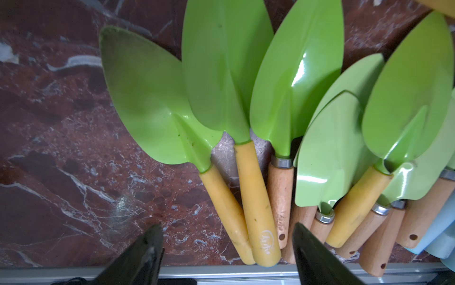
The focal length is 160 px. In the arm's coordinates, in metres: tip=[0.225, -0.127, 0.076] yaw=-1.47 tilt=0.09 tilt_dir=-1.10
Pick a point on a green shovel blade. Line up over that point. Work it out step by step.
Green shovel blade: pixel (143, 70)
Where the gripper would land: (220, 165)
Gap right in the picture ≈ -0.052 m
Gap up in the picture ≈ 0.081 m
Picture right, in the arm's axes = (cos(yaw), sin(yaw)) = (cos(-1.47), sin(-1.47)) = (0.101, -0.995)
Picture up, in the arm's axes = (-sin(yaw), cos(yaw)) = (0.995, 0.101)
Move = gap right * picture right + gap up * picture up = -0.052 * (0.101, -0.995) + 0.081 * (0.995, 0.101) = (0.075, 0.060) m
Goal = tip + move = (0.225, -0.127) + (0.075, 0.060) = (0.300, -0.067) m
Distance to move = sqrt(0.075^2 + 0.060^2) = 0.096 m
Lined up to begin with (within 0.02 m)? 0.096 >= 0.02, so no
